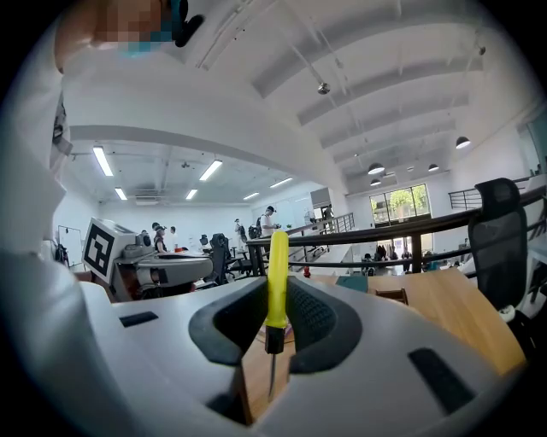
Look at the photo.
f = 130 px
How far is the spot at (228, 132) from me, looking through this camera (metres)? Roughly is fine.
The spot at (228, 132) sits about 1.5m away.
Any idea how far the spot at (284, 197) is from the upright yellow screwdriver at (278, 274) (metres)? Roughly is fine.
About 5.9m apart.
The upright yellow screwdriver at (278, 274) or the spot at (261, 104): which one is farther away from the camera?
The spot at (261, 104), it's more distant.
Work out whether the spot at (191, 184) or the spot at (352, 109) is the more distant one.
It's the spot at (191, 184).
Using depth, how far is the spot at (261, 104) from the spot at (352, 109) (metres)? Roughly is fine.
2.5m
